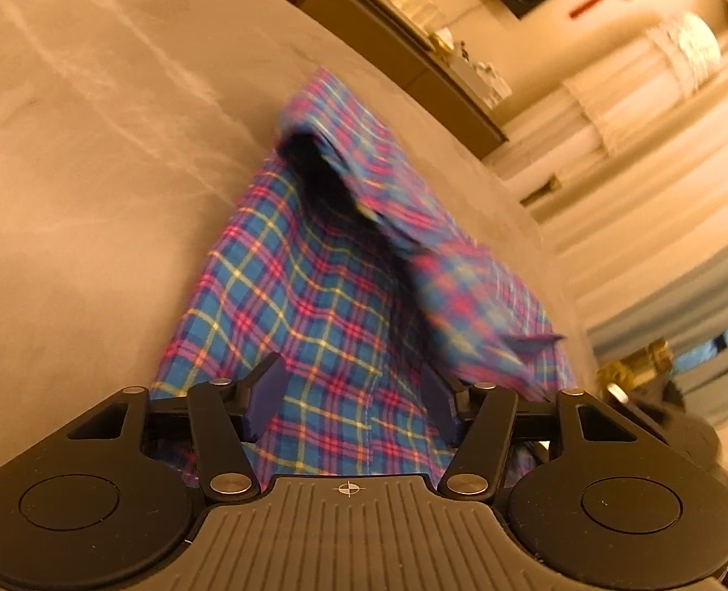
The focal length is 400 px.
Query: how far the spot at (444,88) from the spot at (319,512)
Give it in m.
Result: 1.87
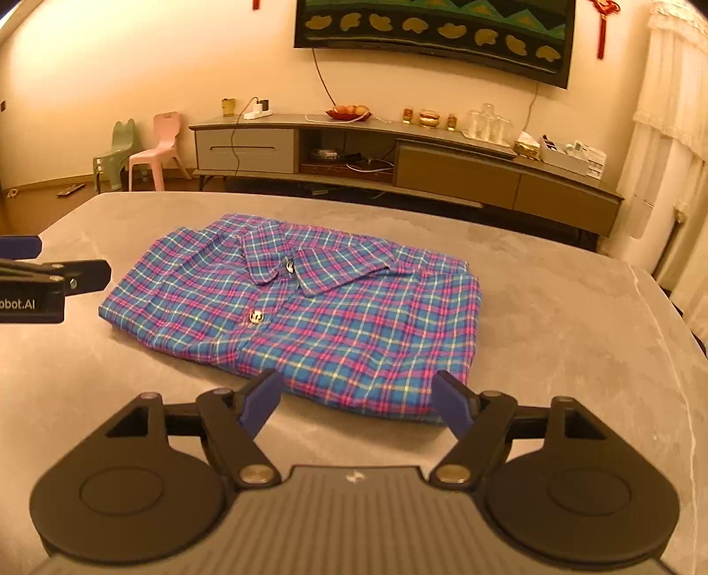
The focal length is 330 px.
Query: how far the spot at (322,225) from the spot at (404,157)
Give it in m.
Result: 1.15
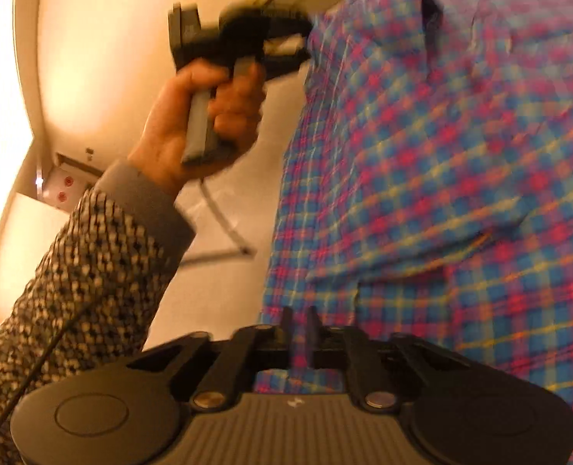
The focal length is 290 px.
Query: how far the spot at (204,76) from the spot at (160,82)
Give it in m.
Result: 2.79
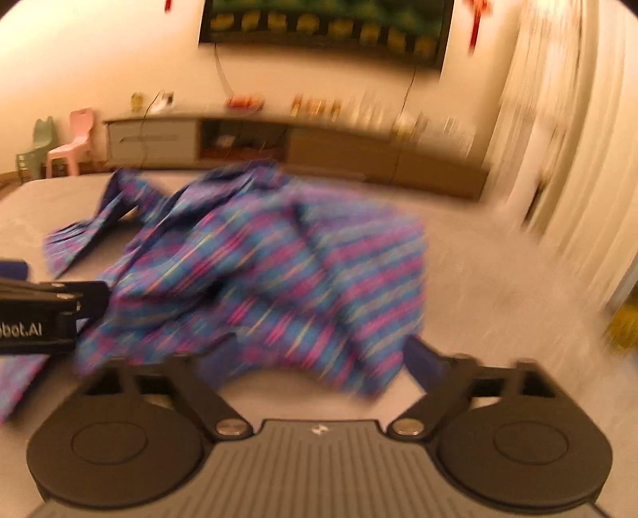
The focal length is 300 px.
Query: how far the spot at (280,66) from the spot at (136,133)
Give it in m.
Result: 0.95
